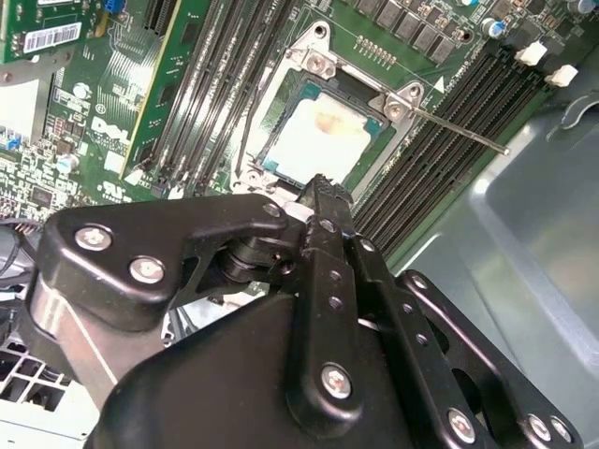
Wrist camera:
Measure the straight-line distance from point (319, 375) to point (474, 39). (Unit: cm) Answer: 17.8 centimetres.
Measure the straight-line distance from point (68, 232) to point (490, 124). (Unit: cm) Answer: 19.9 centimetres.
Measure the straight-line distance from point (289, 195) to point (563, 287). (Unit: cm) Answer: 13.7 centimetres.
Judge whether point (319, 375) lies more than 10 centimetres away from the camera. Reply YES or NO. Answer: NO.
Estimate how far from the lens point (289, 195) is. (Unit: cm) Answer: 21.5 centimetres.
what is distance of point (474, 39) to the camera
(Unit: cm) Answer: 17.4 centimetres.
